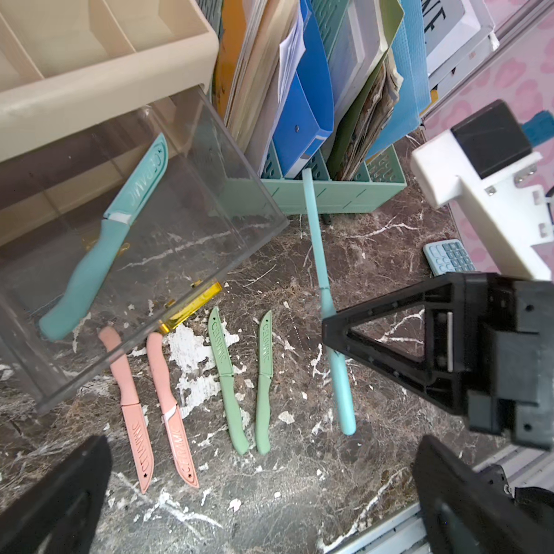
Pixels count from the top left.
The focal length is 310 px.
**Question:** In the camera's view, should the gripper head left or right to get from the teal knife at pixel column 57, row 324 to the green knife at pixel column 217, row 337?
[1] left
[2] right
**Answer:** 2

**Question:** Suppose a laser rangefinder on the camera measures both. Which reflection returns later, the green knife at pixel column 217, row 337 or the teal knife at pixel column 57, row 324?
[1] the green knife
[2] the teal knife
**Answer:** 1

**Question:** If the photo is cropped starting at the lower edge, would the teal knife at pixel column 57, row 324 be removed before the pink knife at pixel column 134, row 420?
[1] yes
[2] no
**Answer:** 2

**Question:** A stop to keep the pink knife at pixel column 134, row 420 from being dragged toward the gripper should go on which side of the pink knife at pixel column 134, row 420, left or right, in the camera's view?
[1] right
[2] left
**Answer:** 1

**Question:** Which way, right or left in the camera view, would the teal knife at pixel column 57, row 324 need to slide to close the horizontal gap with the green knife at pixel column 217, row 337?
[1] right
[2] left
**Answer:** 1

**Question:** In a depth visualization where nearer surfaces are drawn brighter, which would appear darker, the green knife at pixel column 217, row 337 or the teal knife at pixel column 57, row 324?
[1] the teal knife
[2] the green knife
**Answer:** 2

